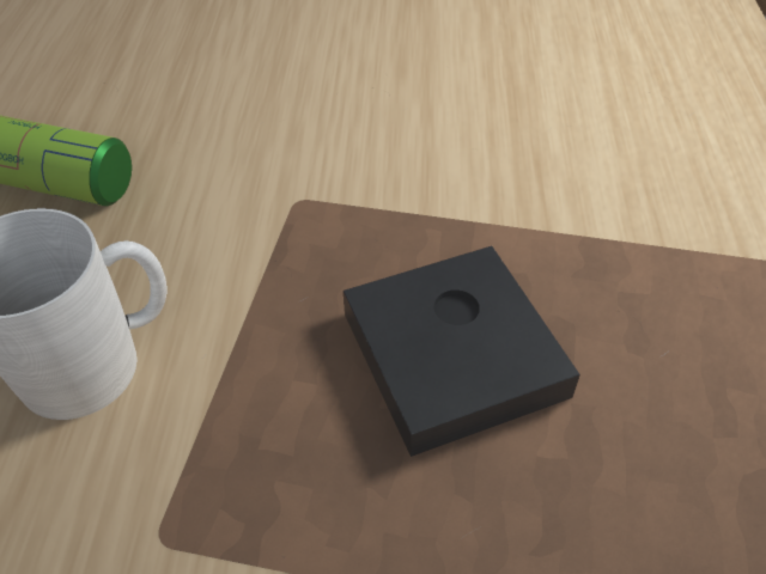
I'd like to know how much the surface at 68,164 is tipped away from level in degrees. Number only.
45
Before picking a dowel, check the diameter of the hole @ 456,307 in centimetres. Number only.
3
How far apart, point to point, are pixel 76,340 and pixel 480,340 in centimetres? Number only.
24
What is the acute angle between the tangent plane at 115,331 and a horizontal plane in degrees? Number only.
88
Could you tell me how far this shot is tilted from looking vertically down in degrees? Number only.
41
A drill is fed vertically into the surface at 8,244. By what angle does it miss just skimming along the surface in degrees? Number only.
0
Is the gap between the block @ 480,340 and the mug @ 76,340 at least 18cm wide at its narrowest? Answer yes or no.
no
